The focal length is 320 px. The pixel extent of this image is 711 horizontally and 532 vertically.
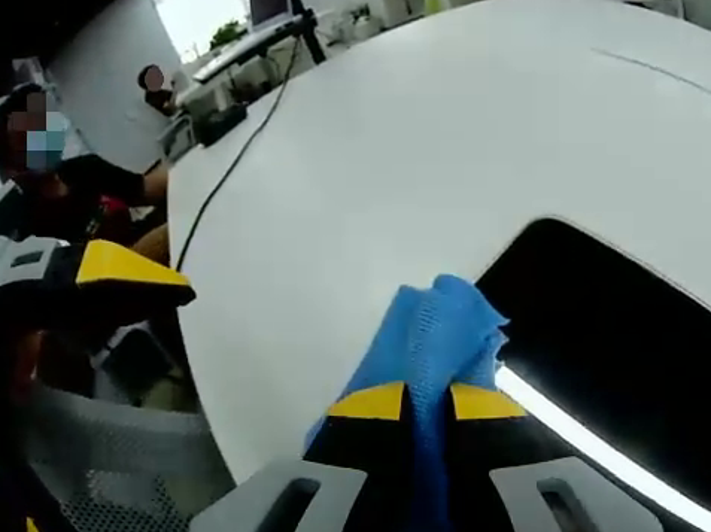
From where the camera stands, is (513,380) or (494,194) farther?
(494,194)

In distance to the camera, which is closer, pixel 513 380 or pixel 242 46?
pixel 513 380

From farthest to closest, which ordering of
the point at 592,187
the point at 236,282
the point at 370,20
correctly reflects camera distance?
the point at 370,20 → the point at 236,282 → the point at 592,187

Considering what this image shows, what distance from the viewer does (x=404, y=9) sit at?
328.6 cm

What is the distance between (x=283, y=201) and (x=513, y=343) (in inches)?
8.54

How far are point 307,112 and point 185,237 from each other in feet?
0.733

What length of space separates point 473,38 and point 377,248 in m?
0.439

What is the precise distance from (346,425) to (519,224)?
146 mm

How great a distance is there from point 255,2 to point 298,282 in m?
0.949

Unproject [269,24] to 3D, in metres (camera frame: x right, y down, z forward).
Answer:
(-0.269, -0.635, 0.646)

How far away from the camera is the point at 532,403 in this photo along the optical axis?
10.7 cm

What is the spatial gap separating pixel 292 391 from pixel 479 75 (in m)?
0.358

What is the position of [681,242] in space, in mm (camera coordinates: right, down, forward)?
(184, -10, 106)

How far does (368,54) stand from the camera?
1.574 ft

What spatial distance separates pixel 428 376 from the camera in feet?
0.342

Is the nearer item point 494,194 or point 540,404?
point 540,404

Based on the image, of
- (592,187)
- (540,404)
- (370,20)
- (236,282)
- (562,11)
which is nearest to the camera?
(540,404)

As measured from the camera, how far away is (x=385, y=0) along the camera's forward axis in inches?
124.07

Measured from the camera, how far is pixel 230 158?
1.300 ft

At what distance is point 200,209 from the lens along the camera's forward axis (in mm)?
341

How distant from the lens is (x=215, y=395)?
180mm

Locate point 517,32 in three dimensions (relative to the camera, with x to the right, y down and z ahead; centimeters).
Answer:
(25.2, -38.9, 36.2)

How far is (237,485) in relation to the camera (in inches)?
5.51
